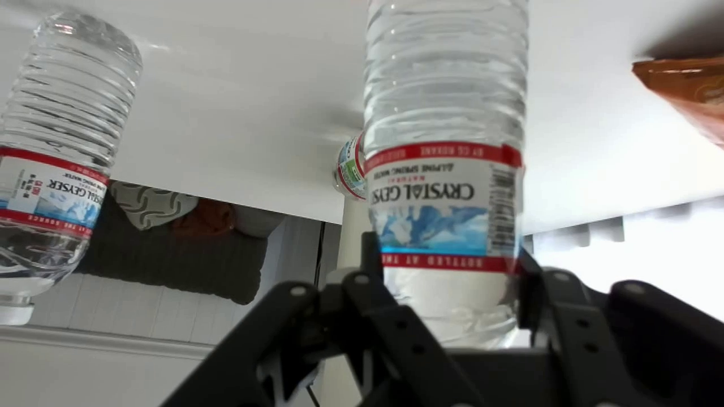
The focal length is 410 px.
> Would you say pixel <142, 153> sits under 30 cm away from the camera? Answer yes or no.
no
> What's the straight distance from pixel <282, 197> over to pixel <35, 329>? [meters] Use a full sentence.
Pixel <282, 197> and pixel <35, 329> are 1.669 m apart.
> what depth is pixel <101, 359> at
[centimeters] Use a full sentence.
The estimated depth of pixel <101, 359> from the camera is 174.7 cm.
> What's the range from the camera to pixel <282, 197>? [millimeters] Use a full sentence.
The depth of pixel <282, 197> is 671 mm.
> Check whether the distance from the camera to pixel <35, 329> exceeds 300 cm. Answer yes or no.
no
